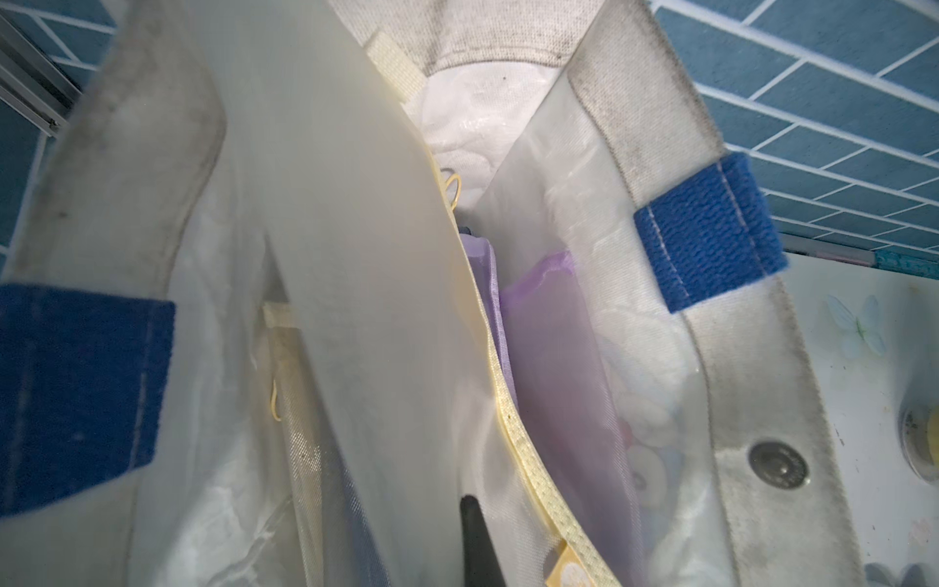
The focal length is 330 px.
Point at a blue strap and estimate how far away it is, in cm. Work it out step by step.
Location: (709, 237)
Edges: (687, 179), (730, 290)
Size in the image = √((730 - 687)² + (290 - 179)²) = 119 px
True size ≈ 3.7 cm
Distance from the camera = focal length × true size / size in the image = 330 × 3.7 / 119 = 10.3 cm
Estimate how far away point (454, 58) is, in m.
0.124
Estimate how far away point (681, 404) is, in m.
0.129
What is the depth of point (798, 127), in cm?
27.2
